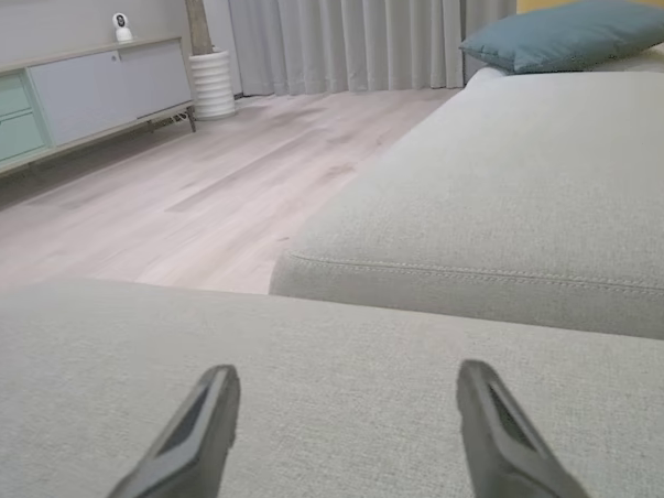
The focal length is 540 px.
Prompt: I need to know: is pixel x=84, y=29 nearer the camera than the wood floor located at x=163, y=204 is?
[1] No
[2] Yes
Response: 1

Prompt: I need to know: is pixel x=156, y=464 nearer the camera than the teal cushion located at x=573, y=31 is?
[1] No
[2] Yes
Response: 2

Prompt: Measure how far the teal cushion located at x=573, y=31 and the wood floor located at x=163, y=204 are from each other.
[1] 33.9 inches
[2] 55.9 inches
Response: 2

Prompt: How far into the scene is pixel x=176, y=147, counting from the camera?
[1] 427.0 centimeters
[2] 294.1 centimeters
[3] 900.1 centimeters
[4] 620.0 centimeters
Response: 2

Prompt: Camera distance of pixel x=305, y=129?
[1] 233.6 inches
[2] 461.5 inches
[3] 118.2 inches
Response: 3

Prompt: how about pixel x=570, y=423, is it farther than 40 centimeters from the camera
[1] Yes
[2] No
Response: 2

